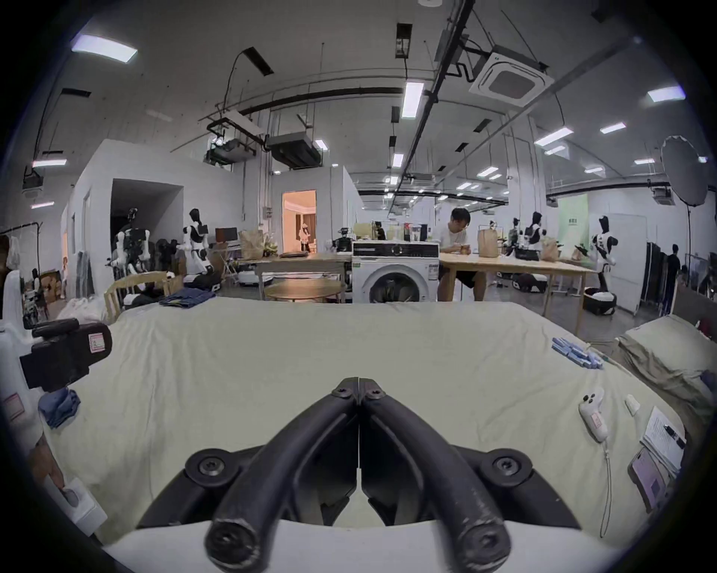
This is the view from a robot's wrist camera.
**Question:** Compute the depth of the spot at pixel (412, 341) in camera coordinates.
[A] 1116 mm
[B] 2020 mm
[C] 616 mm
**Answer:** [C] 616 mm

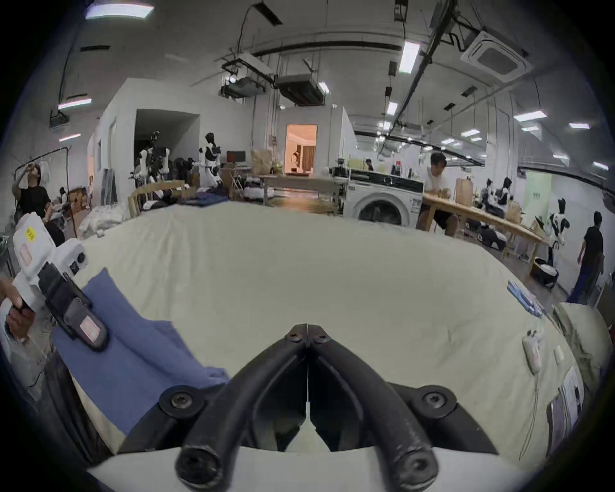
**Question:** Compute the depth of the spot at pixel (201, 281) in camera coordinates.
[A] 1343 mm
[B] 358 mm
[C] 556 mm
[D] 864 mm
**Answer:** [B] 358 mm

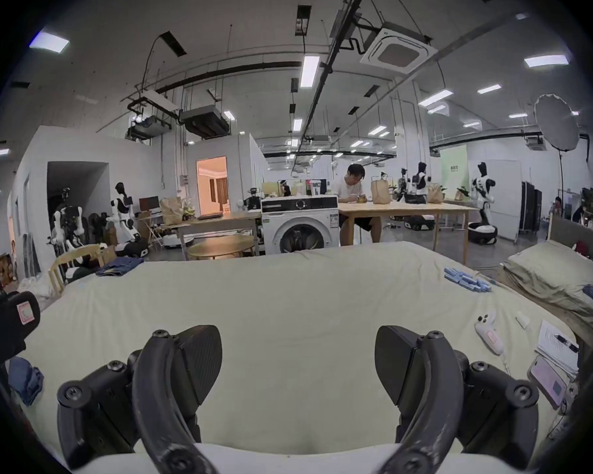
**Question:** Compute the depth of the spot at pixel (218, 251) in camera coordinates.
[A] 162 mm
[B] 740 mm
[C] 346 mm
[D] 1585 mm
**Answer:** [D] 1585 mm

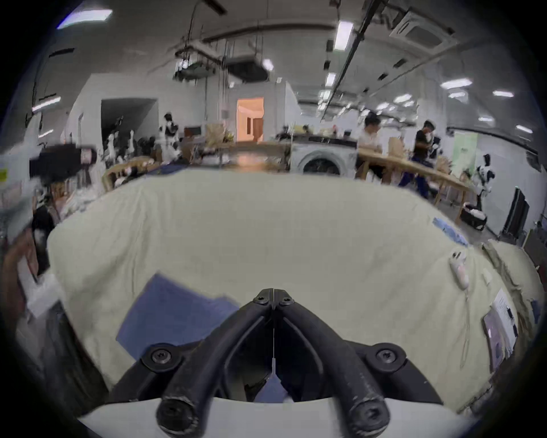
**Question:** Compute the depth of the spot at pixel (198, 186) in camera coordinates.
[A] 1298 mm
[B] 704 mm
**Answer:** [B] 704 mm

